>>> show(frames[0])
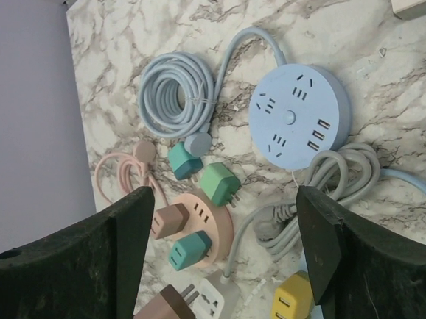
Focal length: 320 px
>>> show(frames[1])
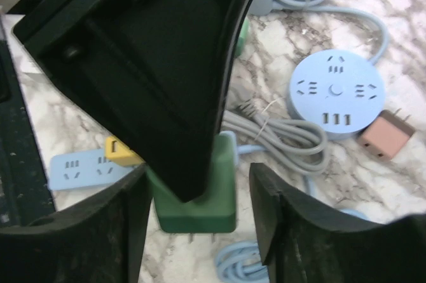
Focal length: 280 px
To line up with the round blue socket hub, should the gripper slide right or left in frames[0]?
Right

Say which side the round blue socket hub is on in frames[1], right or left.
Right

